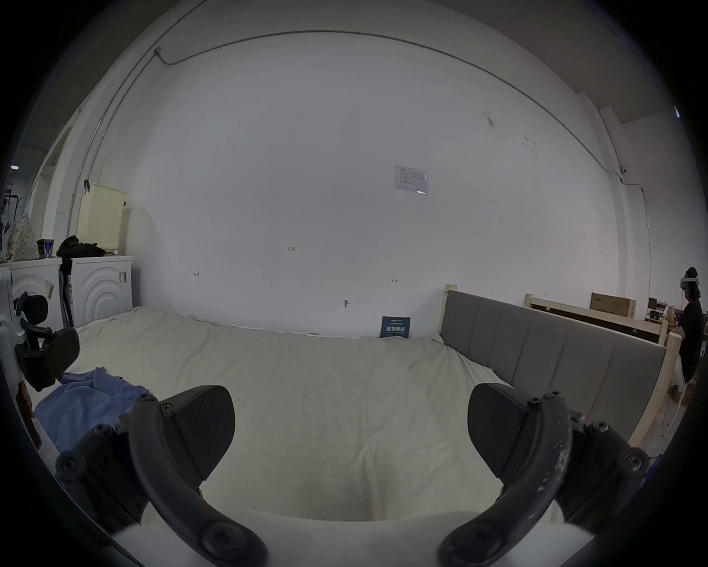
> How far is point x=433, y=223 from me, looking through this camera?
The depth is 120.4 cm.
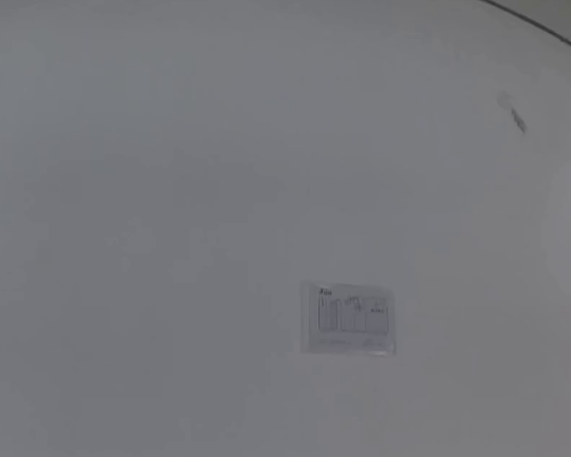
> How far is point x=380, y=97 from me, looking through this camera?
The depth is 125.2 cm.
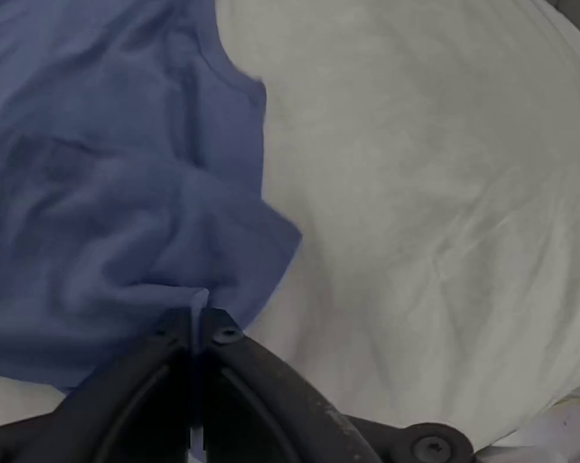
> How far is point x=453, y=3 from me, looking through this camera?
The depth is 30.2 cm.
